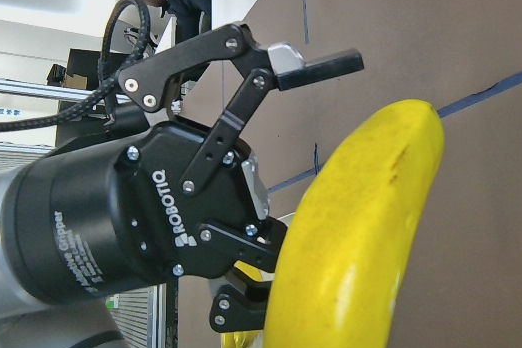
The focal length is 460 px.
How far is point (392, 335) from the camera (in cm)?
49.9
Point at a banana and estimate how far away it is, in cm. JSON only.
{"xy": [345, 252], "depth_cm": 13.1}
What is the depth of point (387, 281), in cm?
13.3
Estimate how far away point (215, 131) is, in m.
0.213
